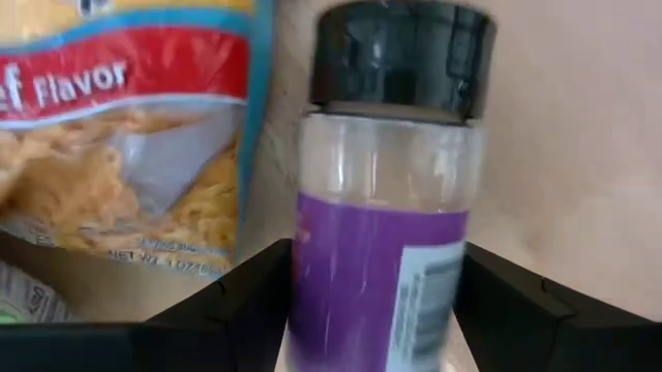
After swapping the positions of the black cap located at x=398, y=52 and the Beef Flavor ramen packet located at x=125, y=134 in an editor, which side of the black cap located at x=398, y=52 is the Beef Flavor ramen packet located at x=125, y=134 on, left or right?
right
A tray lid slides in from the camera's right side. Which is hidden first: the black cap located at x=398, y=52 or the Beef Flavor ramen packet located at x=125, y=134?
the black cap
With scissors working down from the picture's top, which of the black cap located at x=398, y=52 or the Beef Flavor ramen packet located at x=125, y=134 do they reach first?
the black cap
